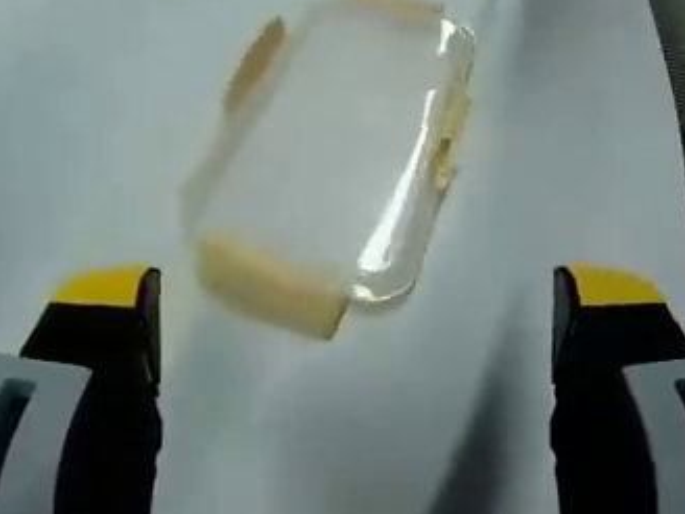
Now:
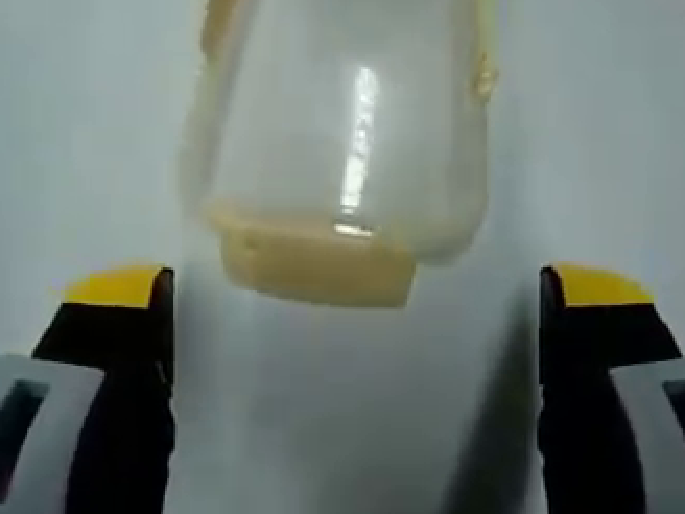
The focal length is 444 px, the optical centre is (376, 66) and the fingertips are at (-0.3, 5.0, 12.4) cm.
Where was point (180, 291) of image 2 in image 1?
[166, 295]
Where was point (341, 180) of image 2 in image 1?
[311, 231]
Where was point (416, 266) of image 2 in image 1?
[347, 309]
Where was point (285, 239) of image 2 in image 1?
[256, 271]
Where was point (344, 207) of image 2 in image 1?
[308, 252]
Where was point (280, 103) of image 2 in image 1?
[277, 161]
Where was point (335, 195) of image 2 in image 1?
[303, 241]
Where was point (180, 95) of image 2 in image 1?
[199, 137]
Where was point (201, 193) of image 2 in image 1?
[195, 222]
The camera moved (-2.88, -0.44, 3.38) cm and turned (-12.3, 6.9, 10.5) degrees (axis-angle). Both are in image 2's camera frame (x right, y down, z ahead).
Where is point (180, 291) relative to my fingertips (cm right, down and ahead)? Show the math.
In image 1: (166, 295)
Lens distortion: too large to triangulate
Depth by eye ≈ 12.9 cm
Right of the camera ≈ -6.8 cm
Down from the camera ≈ 7.8 cm
Offset = (right, down, depth) - fingertips = (-6.8, 7.8, 12.9) - (-0.3, 5.0, 12.4) = (-6.5, 2.8, 0.5) cm
Is that point where the fingertips would close? no
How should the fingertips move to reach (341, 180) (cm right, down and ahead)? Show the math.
In image 1: (311, 231)
Lens distortion: small
Corrected for the turn = (311, 231) rotated by (12.3, -6.9, -10.5) degrees = (282, 145)
Parallax in x = 282 - 341 = -59 px
Pixels from centre = 282 - 376 = -94 px
Depth = (focal length · move right - pixels from centre · move ahead) / parallax = (444 · (-2.88) - (-94) · 3.38) / (-59) = (-1278.72 - (-317.72)) / (-59) = -961 / (-59) = 16.3 cm
Right of the camera = (x - centre x) · depth / focal length = (341 - 376) · 16.3 / 444 = -1.3 cm
Down from the camera = (y - centre y) · depth / focal length = (180 - 66) · 16.3 / 444 = 4.2 cm
Offset = (right, down, depth) - fingertips = (-1.3, 4.2, 16.3) - (-0.3, 5.0, 12.4) = (-1.0, -0.8, 3.9) cm
Is that point where the fingertips would close? no
